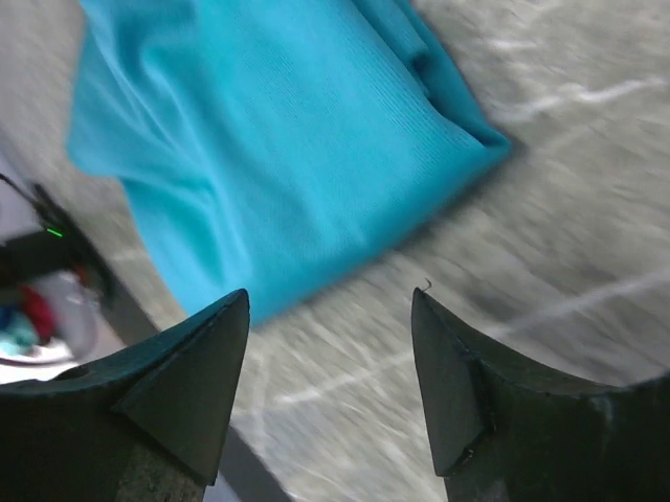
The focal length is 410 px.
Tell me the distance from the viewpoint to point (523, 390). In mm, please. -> 60 millimeters
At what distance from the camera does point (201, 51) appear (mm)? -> 168 millimeters
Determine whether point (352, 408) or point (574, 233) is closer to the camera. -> Point (574, 233)
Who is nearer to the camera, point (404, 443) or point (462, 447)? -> Point (462, 447)
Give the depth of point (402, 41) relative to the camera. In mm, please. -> 128 millimeters
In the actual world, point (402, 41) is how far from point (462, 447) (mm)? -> 114 millimeters
